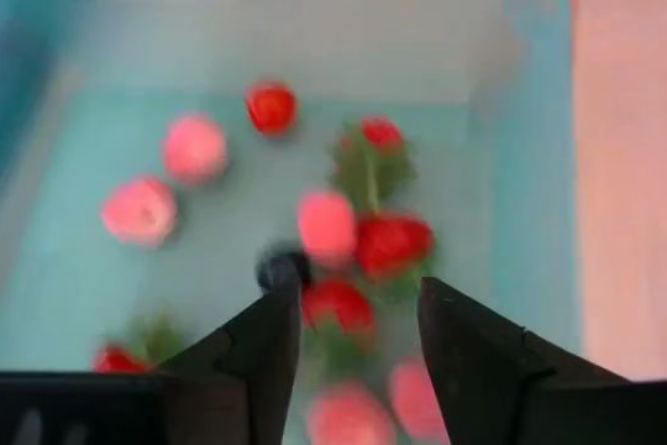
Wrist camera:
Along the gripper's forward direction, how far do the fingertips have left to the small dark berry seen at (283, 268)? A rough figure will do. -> 54mm
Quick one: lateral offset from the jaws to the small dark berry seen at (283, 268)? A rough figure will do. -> 28mm left
